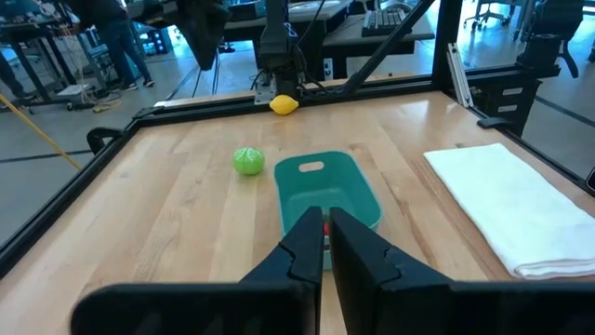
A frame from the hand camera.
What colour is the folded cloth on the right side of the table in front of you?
The folded cloth is white.

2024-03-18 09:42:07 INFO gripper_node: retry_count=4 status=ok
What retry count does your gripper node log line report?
The log line reports a retry count of 4.

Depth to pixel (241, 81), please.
The depth is 319.2 centimetres.

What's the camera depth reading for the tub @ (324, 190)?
It's roughly 41.3 centimetres from the lens.

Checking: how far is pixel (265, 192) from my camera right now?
About 43.4 centimetres.

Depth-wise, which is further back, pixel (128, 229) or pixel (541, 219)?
Pixel (128, 229), it's more distant.

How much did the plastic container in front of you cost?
Can't tell from the photo.

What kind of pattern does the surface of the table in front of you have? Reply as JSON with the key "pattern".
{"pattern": "wood grain"}

